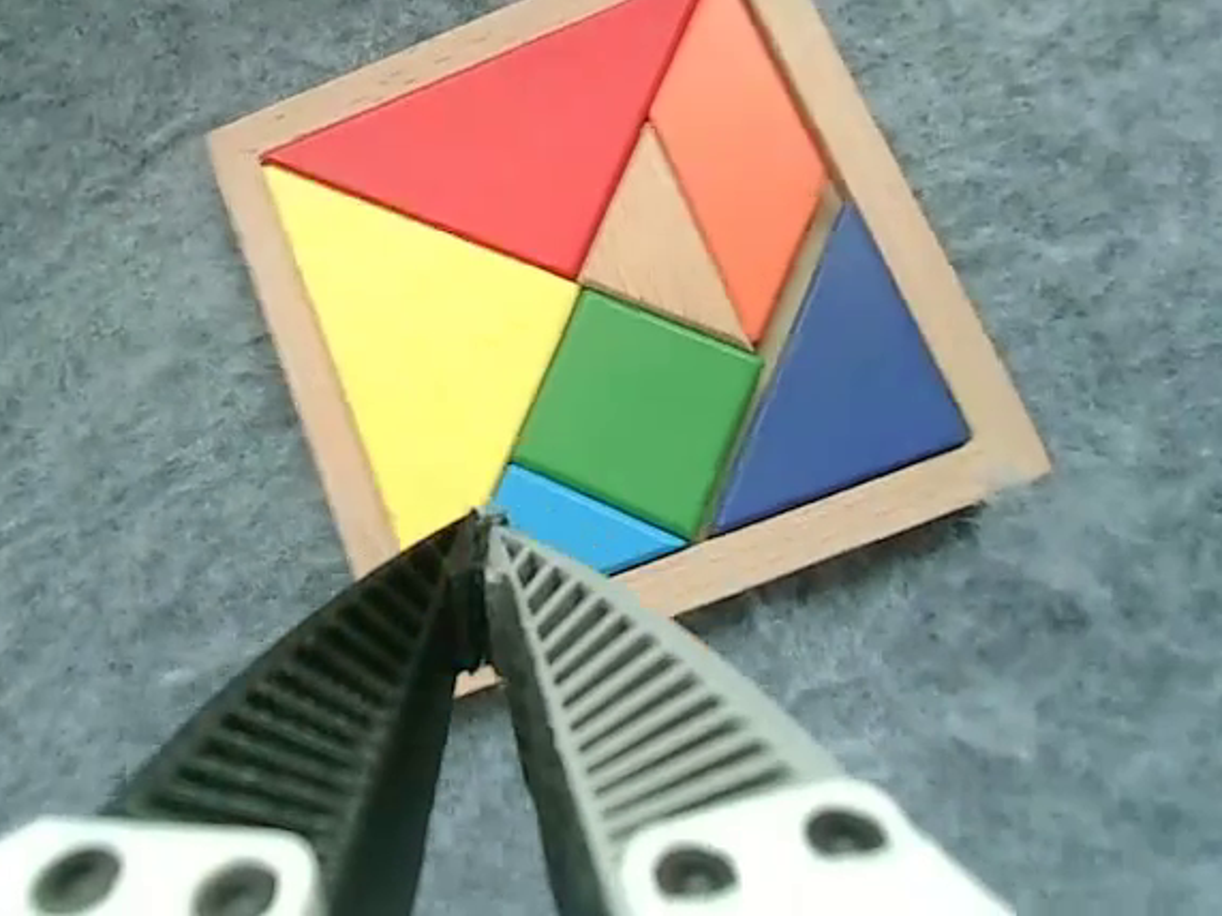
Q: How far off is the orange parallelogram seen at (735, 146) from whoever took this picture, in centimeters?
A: 18.0 centimeters.
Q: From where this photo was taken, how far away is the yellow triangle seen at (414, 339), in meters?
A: 0.180 meters.
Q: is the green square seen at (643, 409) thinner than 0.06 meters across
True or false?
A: True.
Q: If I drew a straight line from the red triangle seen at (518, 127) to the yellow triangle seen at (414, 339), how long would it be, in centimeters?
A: 4.6 centimeters.
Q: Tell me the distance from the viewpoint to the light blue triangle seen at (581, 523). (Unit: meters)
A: 0.170 meters.
